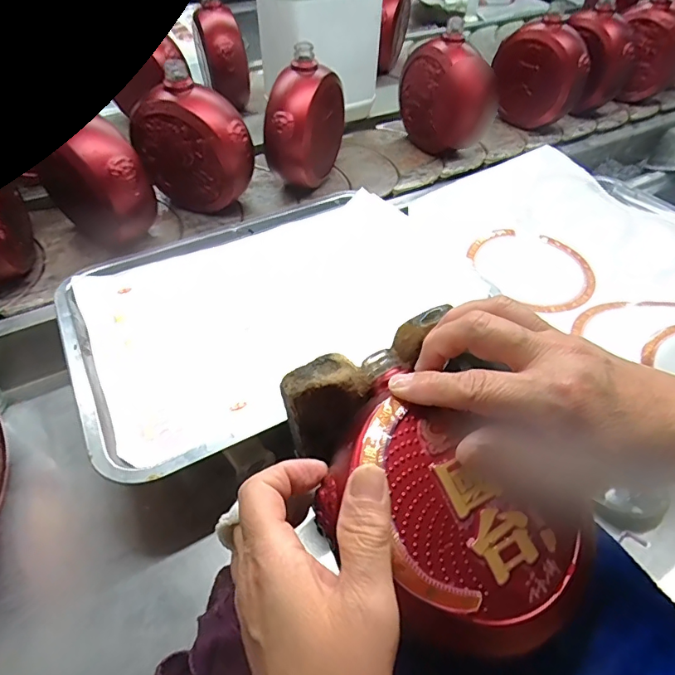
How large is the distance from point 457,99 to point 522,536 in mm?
574

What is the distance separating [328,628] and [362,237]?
40.7cm

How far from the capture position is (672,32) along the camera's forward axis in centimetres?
76.6

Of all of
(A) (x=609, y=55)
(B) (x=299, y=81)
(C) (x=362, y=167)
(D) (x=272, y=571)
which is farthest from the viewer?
(A) (x=609, y=55)

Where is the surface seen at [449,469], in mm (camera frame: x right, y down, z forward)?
(55, 66, 233)

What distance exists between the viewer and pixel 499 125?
76.0 centimetres

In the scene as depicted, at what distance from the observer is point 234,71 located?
0.71 metres

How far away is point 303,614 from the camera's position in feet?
0.59

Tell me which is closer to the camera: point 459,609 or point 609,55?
point 459,609

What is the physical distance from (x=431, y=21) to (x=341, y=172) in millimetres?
863

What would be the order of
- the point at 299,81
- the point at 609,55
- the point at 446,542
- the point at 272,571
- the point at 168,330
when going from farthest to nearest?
the point at 609,55
the point at 299,81
the point at 168,330
the point at 446,542
the point at 272,571

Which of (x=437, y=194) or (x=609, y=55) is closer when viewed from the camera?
(x=437, y=194)

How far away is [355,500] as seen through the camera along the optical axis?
0.20m

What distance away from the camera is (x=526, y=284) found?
60.2 centimetres

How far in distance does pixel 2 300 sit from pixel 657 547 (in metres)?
0.62

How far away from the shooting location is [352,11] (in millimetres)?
619

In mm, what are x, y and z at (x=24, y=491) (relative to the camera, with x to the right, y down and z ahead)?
(-248, 122, 372)

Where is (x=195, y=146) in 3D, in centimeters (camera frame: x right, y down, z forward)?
(-15.4, -20.8, 51.0)

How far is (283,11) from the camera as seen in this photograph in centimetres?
58.3

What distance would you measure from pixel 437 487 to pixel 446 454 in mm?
18

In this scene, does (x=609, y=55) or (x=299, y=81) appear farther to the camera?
(x=609, y=55)

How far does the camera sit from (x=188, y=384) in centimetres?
37.8

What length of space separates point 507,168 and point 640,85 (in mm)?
401
